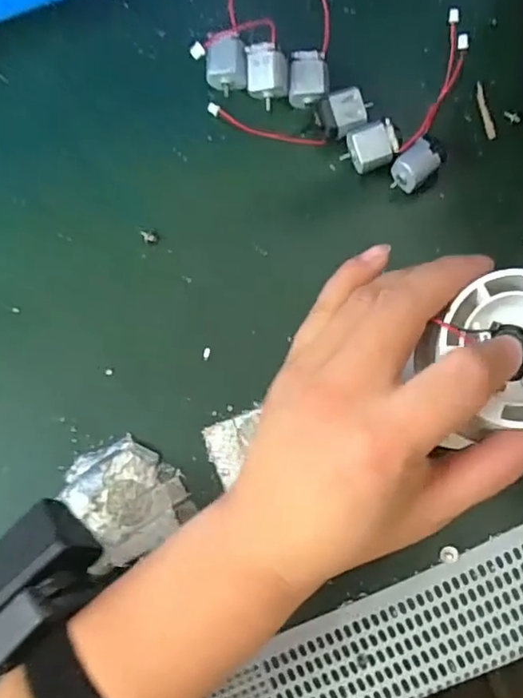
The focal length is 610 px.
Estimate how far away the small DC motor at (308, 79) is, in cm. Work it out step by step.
Opposite edges: (301, 50), (301, 109)
Real size ≈ 2.8 cm
Size in the image = 109 - 50 = 59 px
Depth = focal length × real size / size in the image = 610 × 2.8 / 59 = 28.9 cm
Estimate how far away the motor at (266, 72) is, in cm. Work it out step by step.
Opposite edges: (266, 42), (268, 110)
Real size ≈ 3.2 cm
Size in the image = √((268 - 266)² + (110 - 42)²) = 68 px
Depth = focal length × real size / size in the image = 610 × 3.2 / 68 = 28.7 cm
